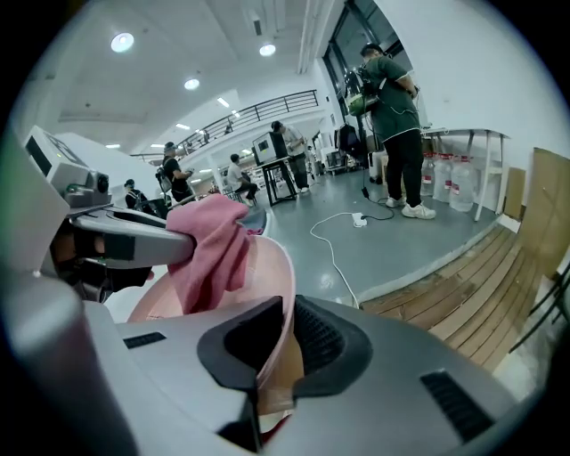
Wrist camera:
depth of the spot at pixel (247, 191): 2.9 meters
the spot at pixel (262, 216) depth value: 0.4 meters
the spot at pixel (327, 243) rearward offset from the spot at pixel (199, 249): 0.9 meters
the spot at pixel (265, 152) depth from viewpoint: 2.1 meters
